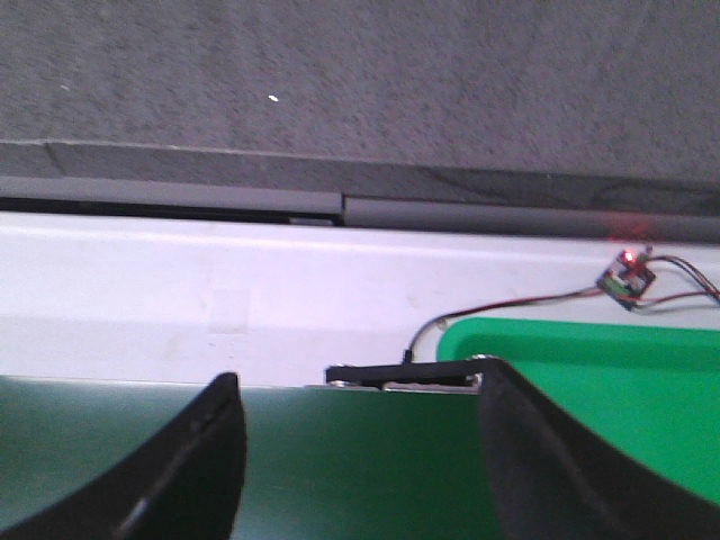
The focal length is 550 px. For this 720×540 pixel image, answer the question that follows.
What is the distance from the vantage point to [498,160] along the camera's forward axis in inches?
17.22

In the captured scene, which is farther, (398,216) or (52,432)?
(398,216)

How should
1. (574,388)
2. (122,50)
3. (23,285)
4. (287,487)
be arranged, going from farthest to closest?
(122,50)
(23,285)
(574,388)
(287,487)

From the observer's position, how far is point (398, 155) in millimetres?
433

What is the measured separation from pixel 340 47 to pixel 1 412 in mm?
386

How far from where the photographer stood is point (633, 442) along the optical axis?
0.406 m

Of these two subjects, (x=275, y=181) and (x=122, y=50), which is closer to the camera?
(x=275, y=181)

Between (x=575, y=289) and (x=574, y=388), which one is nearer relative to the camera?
(x=574, y=388)

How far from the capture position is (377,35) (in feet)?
1.710

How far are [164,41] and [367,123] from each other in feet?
0.663

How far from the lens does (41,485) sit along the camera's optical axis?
0.308m

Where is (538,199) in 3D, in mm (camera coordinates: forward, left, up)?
(450, -142, 48)

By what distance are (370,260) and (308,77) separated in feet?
0.553

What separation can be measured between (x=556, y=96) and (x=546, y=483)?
1.505ft

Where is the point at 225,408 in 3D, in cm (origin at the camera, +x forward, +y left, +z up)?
(10.5, 2.6, -2.8)

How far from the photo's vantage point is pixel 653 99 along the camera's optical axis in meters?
0.490

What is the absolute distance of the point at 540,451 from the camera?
8.9 cm

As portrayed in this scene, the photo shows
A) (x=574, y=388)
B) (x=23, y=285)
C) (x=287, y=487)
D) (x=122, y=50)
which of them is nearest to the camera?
(x=287, y=487)

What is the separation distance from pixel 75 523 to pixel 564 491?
0.065m

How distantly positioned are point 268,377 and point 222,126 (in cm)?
20.0

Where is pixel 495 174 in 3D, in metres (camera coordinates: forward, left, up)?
(0.432, -0.103, 0.065)

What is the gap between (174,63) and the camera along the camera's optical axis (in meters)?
0.478

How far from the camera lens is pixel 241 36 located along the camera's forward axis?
19.92 inches
